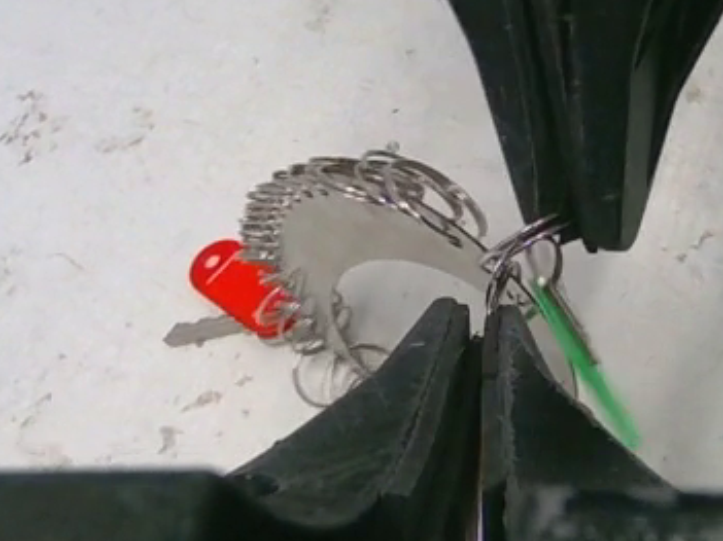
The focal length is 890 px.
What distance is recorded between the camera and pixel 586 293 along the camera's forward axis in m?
0.275

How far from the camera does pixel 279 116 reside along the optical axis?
0.348 m

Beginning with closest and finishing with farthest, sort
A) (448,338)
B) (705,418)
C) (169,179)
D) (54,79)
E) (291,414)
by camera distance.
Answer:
(448,338) < (705,418) < (291,414) < (169,179) < (54,79)

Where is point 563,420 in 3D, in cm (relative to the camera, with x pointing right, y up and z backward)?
(2.1, -1.6, -9.1)

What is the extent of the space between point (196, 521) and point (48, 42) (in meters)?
0.406

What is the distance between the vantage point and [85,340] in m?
0.328

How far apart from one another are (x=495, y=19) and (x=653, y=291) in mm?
167

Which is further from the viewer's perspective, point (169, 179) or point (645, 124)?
point (169, 179)

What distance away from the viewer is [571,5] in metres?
0.116

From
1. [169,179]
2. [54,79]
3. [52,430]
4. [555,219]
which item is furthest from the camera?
[54,79]

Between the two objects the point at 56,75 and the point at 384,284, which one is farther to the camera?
the point at 56,75

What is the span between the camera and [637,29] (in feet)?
0.374

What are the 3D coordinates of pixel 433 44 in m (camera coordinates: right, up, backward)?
(0.028, 0.087, -0.340)

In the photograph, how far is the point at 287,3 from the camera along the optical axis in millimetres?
375

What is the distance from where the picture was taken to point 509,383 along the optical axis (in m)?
0.104

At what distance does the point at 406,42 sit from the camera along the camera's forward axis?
0.345 m

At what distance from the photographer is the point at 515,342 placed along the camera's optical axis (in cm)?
11.8

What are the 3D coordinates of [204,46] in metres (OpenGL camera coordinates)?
(-0.063, 0.093, -0.377)

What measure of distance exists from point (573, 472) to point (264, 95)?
0.295 meters

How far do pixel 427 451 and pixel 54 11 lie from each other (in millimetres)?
381

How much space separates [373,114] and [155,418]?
0.426ft

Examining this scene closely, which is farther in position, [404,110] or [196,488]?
[404,110]
